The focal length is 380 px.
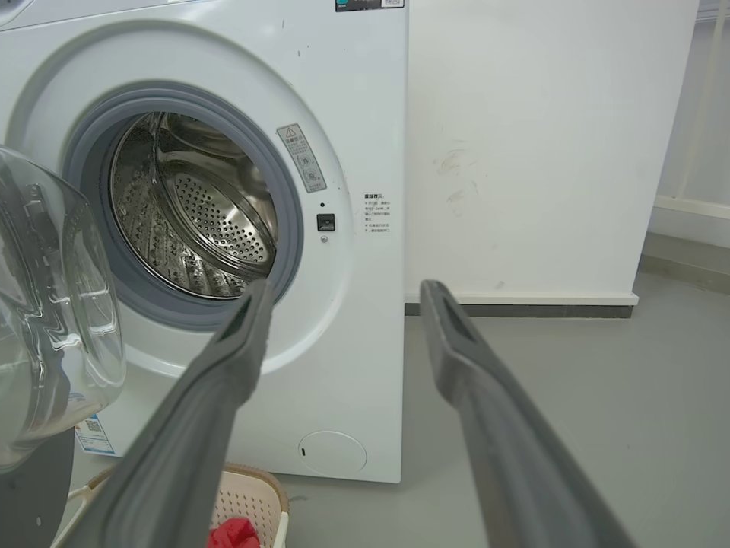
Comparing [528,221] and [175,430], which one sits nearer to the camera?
[175,430]

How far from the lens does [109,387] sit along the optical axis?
0.315 metres

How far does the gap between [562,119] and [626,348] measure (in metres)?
0.610

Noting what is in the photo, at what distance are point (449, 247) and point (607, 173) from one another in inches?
17.18

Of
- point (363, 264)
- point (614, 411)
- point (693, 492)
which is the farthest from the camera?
point (614, 411)

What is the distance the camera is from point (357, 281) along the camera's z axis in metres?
0.482

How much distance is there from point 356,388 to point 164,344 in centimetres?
30.9

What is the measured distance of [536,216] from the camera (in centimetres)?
103.8

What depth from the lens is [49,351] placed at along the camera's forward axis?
262 millimetres

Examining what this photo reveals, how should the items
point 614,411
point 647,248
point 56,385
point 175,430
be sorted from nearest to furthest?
1. point 175,430
2. point 56,385
3. point 614,411
4. point 647,248

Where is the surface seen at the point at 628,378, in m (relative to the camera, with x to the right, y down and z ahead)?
(0.616, 0.245, 0.909)

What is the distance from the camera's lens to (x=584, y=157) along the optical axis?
972mm

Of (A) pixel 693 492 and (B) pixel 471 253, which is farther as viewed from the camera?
(B) pixel 471 253

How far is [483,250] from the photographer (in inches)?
42.61

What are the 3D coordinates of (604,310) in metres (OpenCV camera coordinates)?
(0.692, 0.104, 1.128)

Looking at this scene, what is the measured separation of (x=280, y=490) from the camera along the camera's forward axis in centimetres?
49.9

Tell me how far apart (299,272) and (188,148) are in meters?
0.499

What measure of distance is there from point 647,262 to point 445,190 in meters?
0.913

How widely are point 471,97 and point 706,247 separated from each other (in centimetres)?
116.3

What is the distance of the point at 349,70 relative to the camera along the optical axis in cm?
38.3

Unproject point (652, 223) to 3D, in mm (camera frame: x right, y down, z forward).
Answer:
(1052, -187, 1423)

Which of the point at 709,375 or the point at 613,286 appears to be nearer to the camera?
the point at 709,375

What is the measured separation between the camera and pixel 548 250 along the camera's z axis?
42.26 inches
